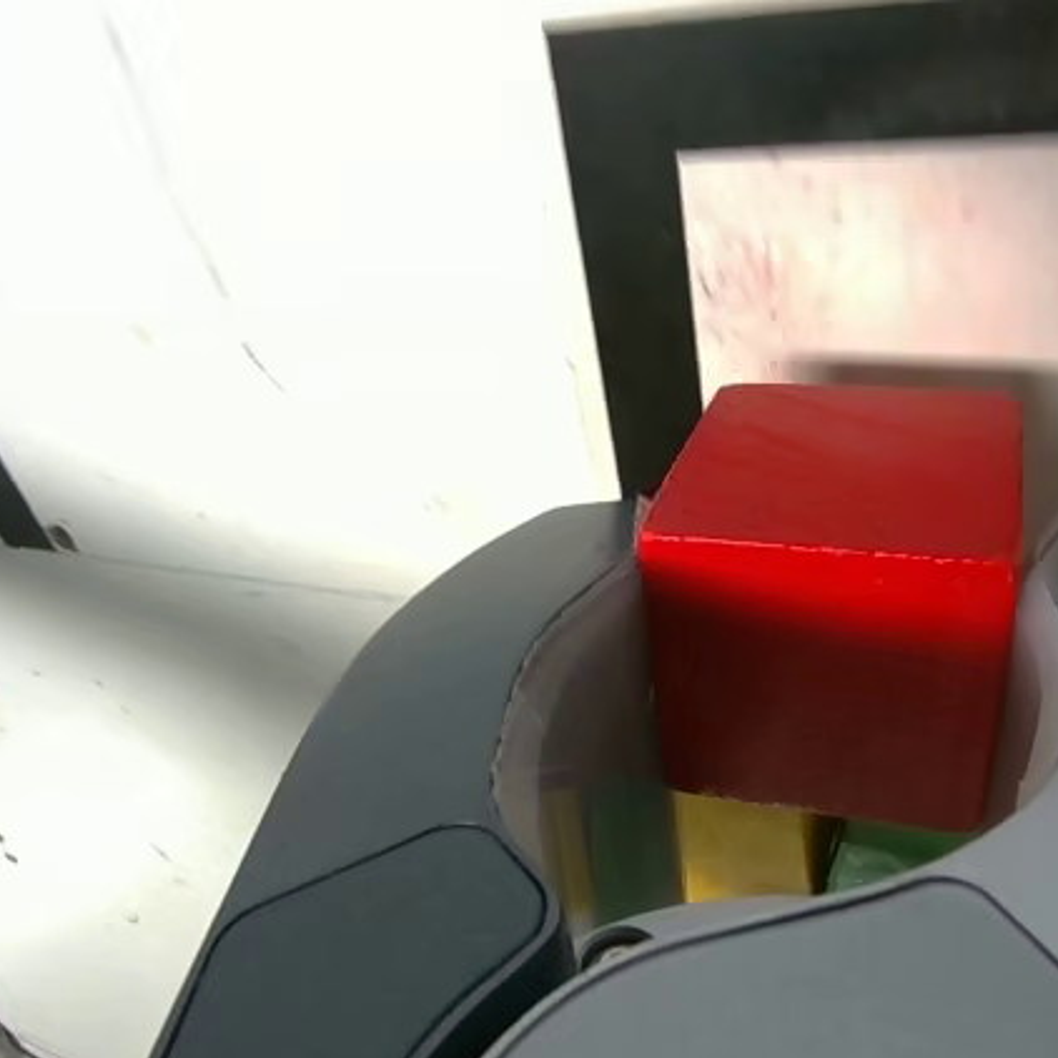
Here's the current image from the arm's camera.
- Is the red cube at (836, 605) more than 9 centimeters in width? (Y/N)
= N.
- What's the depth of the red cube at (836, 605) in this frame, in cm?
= 10.2
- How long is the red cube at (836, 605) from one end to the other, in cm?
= 5.5
